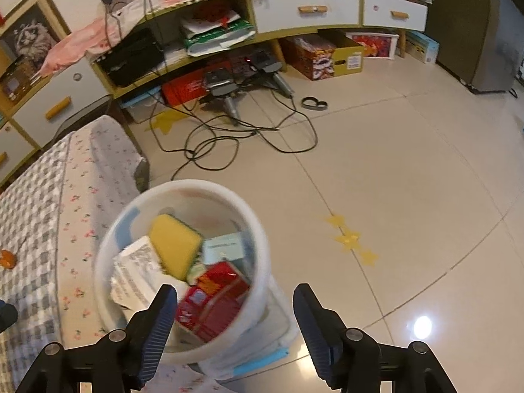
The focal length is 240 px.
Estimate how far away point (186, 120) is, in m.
0.785
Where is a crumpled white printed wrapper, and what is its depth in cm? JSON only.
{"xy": [136, 272], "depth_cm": 23.4}
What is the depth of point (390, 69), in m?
0.754
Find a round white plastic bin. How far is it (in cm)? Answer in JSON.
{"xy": [258, 266], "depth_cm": 19.5}
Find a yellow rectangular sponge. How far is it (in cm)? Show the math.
Position in the image: (174, 246)
Opposite edges: (147, 233), (197, 259)
Span in pixels = sqrt((197 - 147)^2 + (259 - 233)^2) = 56 px
Real span ≈ 6.8 cm
Depth = focal length * real span / span in pixels = 240 * 6.8 / 56 = 29.1 cm
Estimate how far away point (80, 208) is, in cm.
27.8
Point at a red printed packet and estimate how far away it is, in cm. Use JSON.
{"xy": [215, 301], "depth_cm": 22.6}
